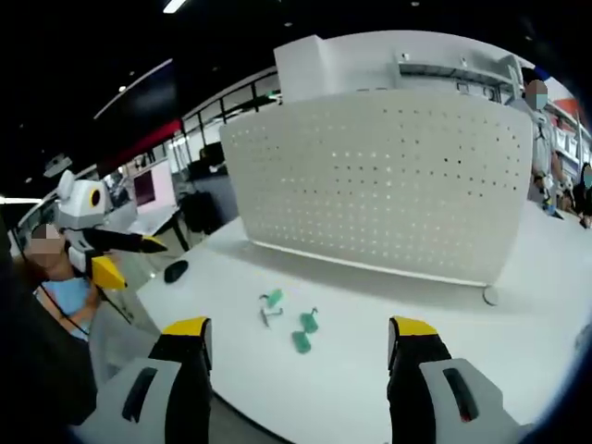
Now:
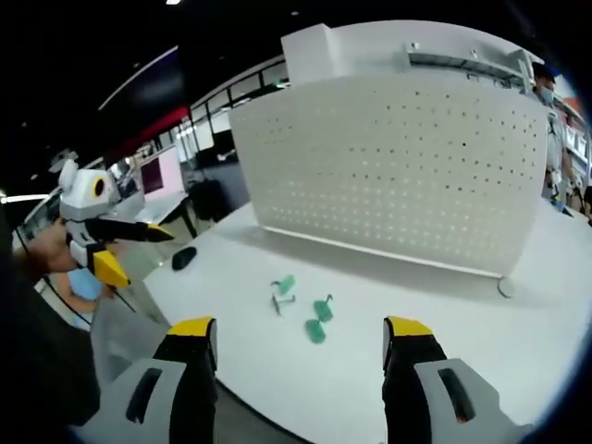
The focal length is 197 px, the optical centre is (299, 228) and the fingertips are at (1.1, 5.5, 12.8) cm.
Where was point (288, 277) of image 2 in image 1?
[275, 291]
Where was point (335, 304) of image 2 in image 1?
[320, 317]
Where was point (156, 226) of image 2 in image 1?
[150, 237]
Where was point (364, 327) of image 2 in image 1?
[350, 338]
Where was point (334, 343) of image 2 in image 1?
[320, 353]
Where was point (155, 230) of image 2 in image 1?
[149, 241]
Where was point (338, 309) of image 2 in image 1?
[322, 321]
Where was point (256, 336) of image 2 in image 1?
[246, 346]
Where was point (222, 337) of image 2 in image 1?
[216, 338]
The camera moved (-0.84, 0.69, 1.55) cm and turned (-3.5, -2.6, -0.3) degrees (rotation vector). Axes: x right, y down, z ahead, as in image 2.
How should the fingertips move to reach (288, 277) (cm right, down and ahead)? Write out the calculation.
Same point in image 1: (275, 291)
Lens distortion: small
Without the rotation = (275, 291) rotated by (3.5, 2.6, 0.3) degrees = (284, 278)
Disparity in x = 284 − 288 = -4 px, too small to triangulate
Estimated depth ≈ 38.4 cm
Right of the camera ≈ -2.3 cm
Down from the camera ≈ 9.8 cm
Offset = (right, down, depth) − fingertips = (-2.3, 9.8, 38.4) − (1.1, 5.5, 12.8) = (-3.4, 4.3, 25.6) cm
If I closed now, would that point be between the fingertips? no
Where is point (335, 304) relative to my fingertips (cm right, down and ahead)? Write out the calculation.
Same point in image 1: (320, 317)
Lens distortion: small
Without the rotation = (320, 317) rotated by (3.5, 2.6, 0.3) degrees = (328, 303)
Disparity in x = 328 − 335 = -7 px, too small to triangulate
Estimated depth ≈ 32.5 cm
Right of the camera ≈ 6.4 cm
Down from the camera ≈ 13.4 cm
Offset = (right, down, depth) − fingertips = (6.4, 13.4, 32.5) − (1.1, 5.5, 12.8) = (5.3, 7.9, 19.7) cm
If I closed now, would that point be between the fingertips? no
